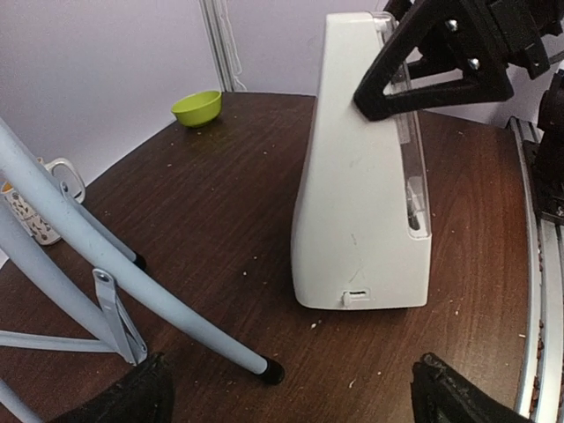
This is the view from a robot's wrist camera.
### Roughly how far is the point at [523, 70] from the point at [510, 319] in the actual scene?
approx. 483 mm

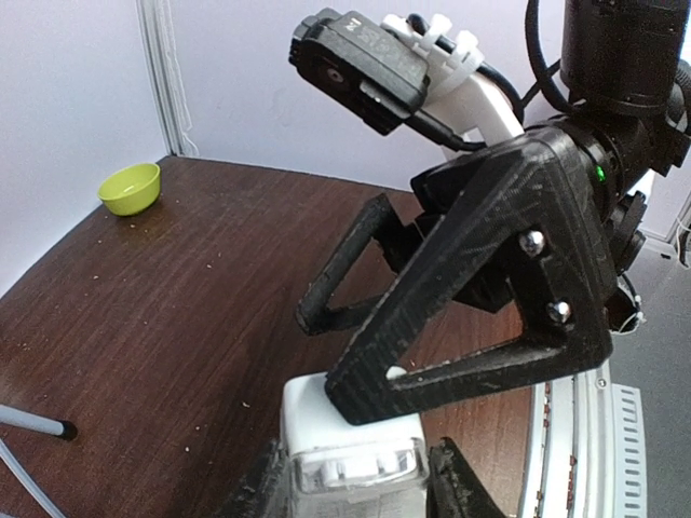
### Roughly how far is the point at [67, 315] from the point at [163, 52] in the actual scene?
approx. 531 mm

